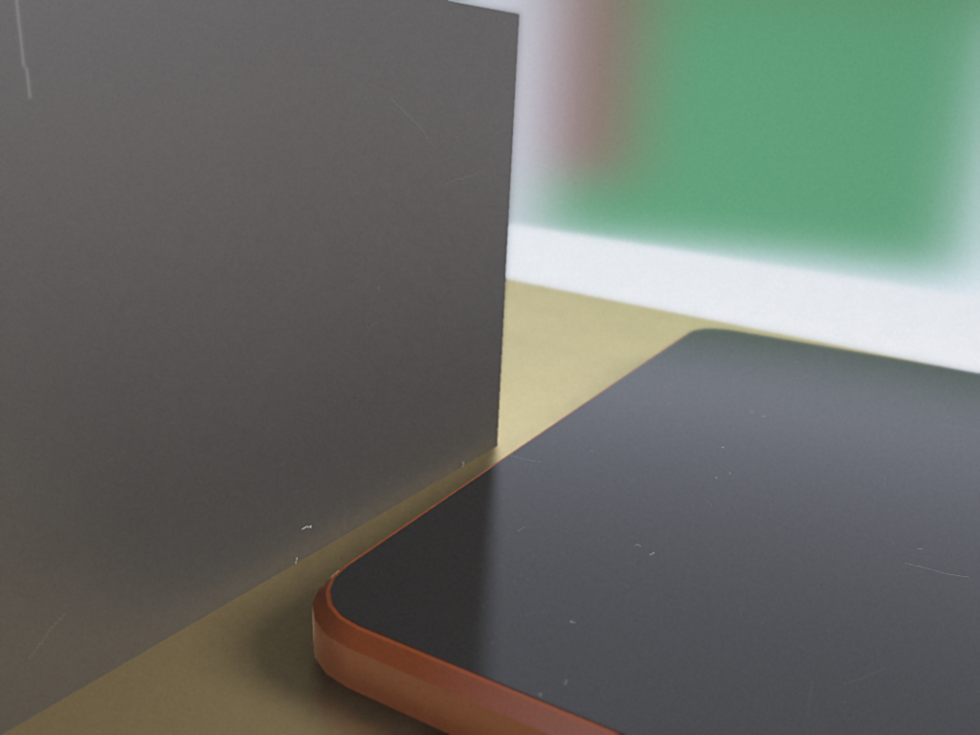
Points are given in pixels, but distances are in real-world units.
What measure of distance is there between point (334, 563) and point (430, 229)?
5.0cm

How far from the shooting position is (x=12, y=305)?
7.9 cm

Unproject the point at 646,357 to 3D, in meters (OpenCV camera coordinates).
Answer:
(0.040, -0.003, 0.222)

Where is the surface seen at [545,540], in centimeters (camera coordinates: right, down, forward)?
(0.7, 2.2, 11.3)

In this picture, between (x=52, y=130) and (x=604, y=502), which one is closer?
(x=52, y=130)

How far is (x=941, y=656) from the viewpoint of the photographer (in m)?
0.093

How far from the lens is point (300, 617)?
0.108 m

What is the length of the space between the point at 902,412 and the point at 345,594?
4.62 inches

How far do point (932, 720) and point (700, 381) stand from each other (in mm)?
100

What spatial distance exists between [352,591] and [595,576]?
0.029m

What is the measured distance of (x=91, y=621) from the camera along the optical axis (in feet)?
0.306

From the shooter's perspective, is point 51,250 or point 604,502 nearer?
point 51,250

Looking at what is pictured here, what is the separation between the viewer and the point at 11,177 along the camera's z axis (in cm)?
7.7

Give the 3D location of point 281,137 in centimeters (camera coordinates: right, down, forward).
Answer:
(-2.4, -2.7, 10.2)

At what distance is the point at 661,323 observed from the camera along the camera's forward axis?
0.255 metres

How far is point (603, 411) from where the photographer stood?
159mm

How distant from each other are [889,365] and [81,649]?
17.1 centimetres

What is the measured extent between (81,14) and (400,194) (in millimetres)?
51

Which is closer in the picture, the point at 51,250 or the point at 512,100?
the point at 51,250

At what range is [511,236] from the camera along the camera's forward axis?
5067mm

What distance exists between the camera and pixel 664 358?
193 millimetres
